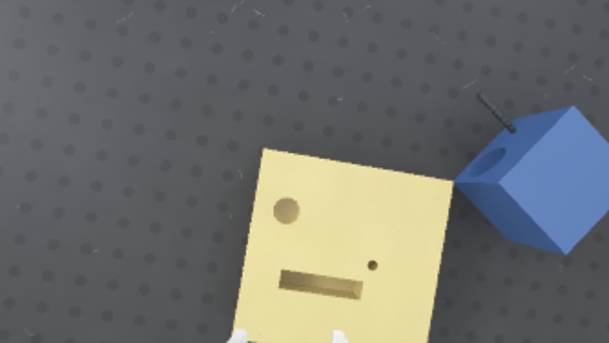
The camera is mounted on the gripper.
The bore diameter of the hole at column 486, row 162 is 32 millimeters.
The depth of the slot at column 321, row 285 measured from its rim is 21 millimeters.
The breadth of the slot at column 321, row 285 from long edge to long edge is 14 millimeters.
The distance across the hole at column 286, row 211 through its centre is 20 millimeters.
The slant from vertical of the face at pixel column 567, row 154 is 90°.
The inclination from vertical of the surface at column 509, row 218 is 0°.
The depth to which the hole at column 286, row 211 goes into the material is 9 millimeters.
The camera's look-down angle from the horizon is 84°.
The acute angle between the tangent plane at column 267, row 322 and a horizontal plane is 0°.
